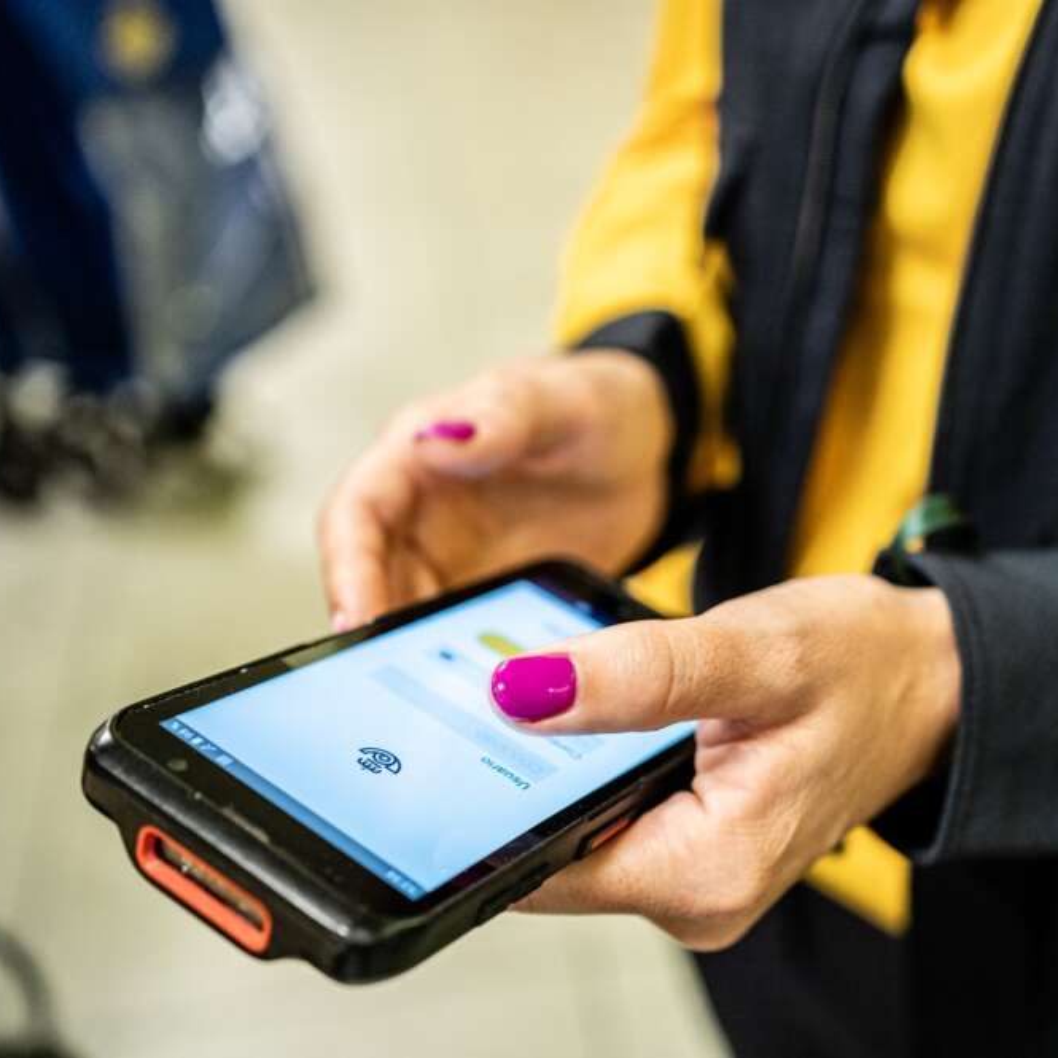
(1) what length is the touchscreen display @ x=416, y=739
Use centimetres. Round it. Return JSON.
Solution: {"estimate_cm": 12}
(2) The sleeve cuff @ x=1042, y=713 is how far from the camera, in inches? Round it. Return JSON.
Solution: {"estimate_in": 16}
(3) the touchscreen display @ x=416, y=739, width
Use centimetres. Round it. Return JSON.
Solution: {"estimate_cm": 6}
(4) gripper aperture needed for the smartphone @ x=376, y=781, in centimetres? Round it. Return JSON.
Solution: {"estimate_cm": 7}
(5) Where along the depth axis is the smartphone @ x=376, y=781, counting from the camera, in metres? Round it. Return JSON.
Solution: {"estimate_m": 0.39}
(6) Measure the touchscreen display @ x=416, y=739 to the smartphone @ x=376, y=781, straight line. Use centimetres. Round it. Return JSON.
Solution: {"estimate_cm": 2}
